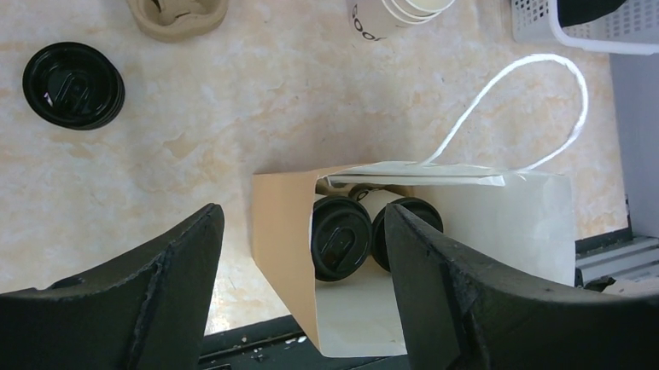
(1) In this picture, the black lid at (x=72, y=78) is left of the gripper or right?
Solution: left
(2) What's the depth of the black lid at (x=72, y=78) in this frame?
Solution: 39.8cm
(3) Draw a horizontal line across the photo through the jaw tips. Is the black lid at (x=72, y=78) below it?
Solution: no
